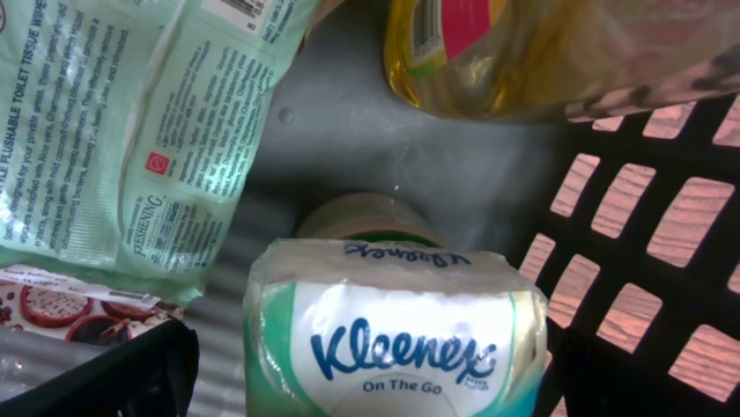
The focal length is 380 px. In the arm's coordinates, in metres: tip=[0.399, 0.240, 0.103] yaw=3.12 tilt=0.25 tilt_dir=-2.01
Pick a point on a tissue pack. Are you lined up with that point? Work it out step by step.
Tissue pack: at (393, 336)
Spot straight below the gripper: (351, 242)
Error right in the picture ~ 0.002 m
Error up in the picture ~ 0.021 m (measured in the arm's xy plane; from this camera angle, the point appears below the landing spot)
Picture right, in the arm's axes = (cos(yaw), sin(yaw)) = (cos(3.12), sin(3.12)) = (-1.000, 0.022)
Picture up, in the arm's axes = (-sin(yaw), cos(yaw)) = (-0.022, -1.000)
Move = error right * picture right + error up * picture up = 0.002 * (-1.000, 0.022) + 0.021 * (-0.022, -1.000) = (-0.002, -0.021) m
Target = tip + move = (0.399, 0.240) + (-0.002, -0.021) = (0.397, 0.219) m
Length of the move = sqrt((-0.002)**2 + (-0.021)**2) = 0.021 m
Lined up (within 0.02 m)? 0.021 >= 0.02, so no
